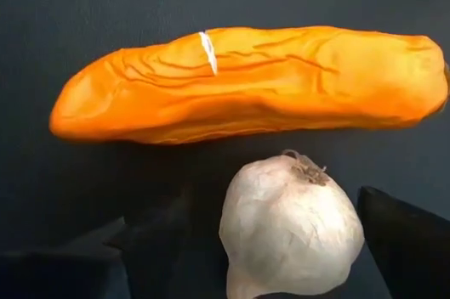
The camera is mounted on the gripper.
gripper aperture needed for the long orange pepper? ~0.04 m
real length of the long orange pepper? ~0.12 m
What distance separates the white garlic from the camera? ~0.09 m
